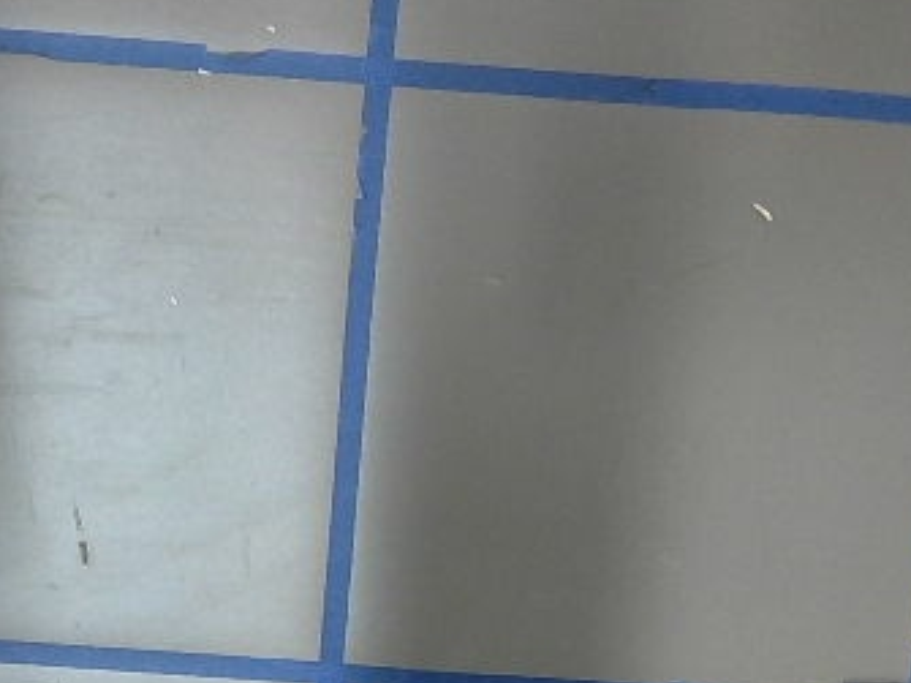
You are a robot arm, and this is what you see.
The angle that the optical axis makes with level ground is 80 deg.
